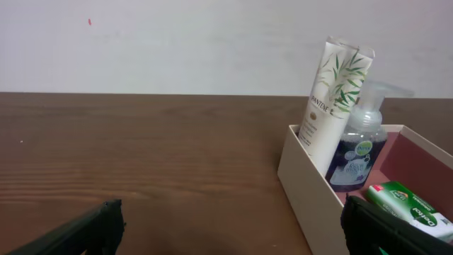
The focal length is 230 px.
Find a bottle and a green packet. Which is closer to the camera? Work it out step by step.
Bottle: pixel (347, 59), depth ≈ 23.0 cm
Green packet: pixel (389, 195), depth ≈ 30.6 cm
Depths: 23.0 < 30.6
Closer to the camera: bottle
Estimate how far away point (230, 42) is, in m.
0.557
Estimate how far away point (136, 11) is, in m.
0.496
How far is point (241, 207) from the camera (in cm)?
30.8
